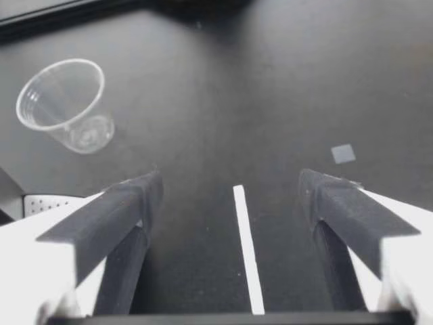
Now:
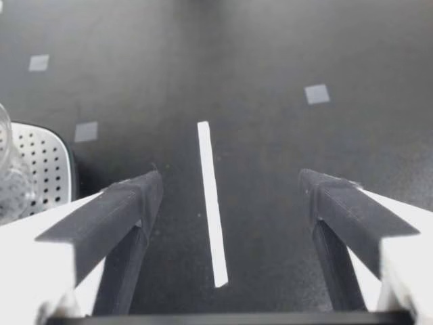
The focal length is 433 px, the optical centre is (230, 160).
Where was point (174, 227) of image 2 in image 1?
[216, 286]
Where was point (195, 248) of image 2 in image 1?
[236, 307]
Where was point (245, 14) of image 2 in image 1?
[272, 81]
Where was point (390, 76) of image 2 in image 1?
[411, 133]
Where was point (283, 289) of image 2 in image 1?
out of view
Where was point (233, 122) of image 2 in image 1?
[265, 184]
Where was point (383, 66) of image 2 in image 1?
[404, 123]
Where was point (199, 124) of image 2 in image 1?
[234, 187]
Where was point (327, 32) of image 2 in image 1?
[348, 93]
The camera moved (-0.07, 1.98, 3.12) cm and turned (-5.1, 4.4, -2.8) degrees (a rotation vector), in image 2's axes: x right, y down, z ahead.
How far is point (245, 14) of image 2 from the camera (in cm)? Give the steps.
Same point in image 1: (272, 81)
Lens distortion: small
Without the rotation = (272, 81) rotated by (5.1, -4.4, 2.8) degrees = (244, 42)
Disparity in y = 42 - 14 = 28 px
Pixels from centre = 42 - 160 = -118 px
Depth = (focal length * move down - pixels from centre * move ahead) / disparity = (433 * 1.98 - (-118) * 3.12) / 28 = (857.34 - (-368.16)) / 28 = 1225.5 / 28 = 43.8 cm
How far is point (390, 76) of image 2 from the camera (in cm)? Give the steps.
Same point in image 1: (411, 133)
Lens distortion: small
Without the rotation = (411, 133) rotated by (5.1, -4.4, 2.8) degrees = (376, 103)
Disparity in y = 103 - 76 = 27 px
Pixels from centre = 103 - 160 = -57 px
Depth = (focal length * move down - pixels from centre * move ahead) / disparity = (433 * 1.98 - (-57) * 3.12) / 27 = (857.34 - (-177.84)) / 27 = 1035.18 / 27 = 38.3 cm
